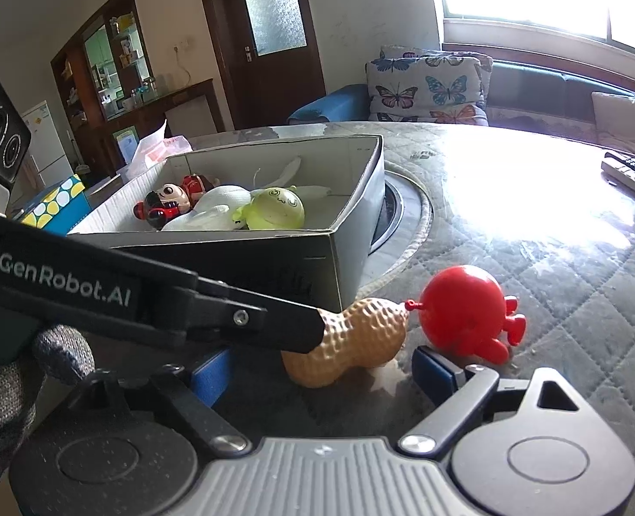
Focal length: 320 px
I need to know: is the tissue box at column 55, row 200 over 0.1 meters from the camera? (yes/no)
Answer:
Yes.
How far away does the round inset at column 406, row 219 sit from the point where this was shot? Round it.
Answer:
Approx. 29 centimeters.
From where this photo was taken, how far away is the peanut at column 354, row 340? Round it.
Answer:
Approx. 15 centimeters.
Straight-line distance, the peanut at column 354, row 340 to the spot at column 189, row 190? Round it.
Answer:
Approx. 27 centimeters.
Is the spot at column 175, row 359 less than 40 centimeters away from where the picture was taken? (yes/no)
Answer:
Yes.
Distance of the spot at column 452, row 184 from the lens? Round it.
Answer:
Approx. 33 centimeters.
